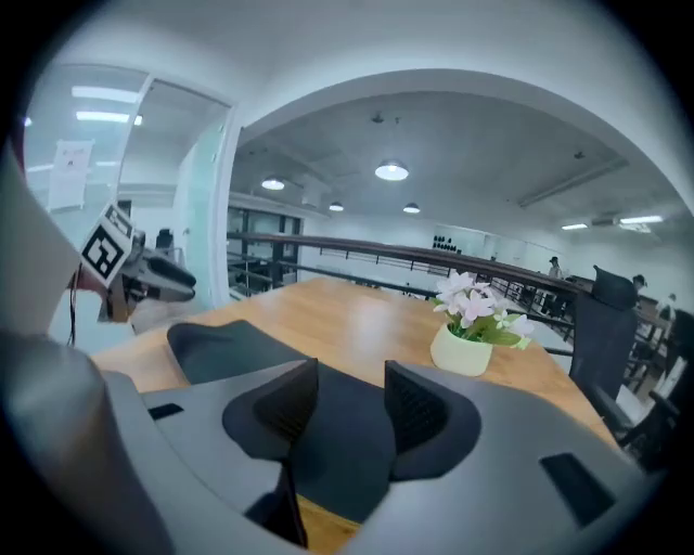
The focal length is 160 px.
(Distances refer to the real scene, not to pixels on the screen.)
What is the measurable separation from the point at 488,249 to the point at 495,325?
6.239 metres

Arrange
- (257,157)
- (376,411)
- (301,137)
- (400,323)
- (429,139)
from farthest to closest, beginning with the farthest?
(257,157)
(301,137)
(429,139)
(400,323)
(376,411)

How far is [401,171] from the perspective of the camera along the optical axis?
2208 mm

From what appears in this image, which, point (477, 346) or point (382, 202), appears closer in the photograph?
point (477, 346)

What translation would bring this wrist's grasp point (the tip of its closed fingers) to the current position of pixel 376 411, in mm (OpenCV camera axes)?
(43, 140, 98)

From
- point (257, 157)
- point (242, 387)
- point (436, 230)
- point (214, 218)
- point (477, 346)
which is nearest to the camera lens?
point (242, 387)

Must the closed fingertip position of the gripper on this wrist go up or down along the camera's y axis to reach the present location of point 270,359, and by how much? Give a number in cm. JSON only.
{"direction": "down", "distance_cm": 9.6}

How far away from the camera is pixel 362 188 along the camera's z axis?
5108 millimetres

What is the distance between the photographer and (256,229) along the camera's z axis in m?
5.313

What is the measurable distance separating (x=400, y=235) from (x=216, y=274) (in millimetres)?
5531

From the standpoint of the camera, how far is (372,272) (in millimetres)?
6244

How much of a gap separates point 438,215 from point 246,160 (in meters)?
5.701

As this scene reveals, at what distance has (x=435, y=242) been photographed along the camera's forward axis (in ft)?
18.020

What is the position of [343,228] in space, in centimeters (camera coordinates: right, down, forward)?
(-37.1, -214.6, 642.7)

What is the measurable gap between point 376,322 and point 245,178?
5.147 m

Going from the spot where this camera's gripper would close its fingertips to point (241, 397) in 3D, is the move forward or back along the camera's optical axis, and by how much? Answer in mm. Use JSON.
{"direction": "back", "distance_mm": 54}

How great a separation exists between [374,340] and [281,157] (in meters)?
4.984

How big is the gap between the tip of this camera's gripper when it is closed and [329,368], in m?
0.212

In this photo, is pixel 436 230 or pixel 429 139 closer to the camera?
pixel 429 139

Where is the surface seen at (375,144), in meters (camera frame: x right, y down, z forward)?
(0.499, -2.935, 2.905)

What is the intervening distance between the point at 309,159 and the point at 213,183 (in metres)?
3.362

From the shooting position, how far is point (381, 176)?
2463 millimetres

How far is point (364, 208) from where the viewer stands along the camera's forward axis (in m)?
5.629

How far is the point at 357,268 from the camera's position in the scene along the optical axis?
21.378 ft

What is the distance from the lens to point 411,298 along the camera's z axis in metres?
0.751

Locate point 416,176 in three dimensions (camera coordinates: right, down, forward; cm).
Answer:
(174.2, -284.9, 382.8)

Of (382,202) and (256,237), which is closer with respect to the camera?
(256,237)
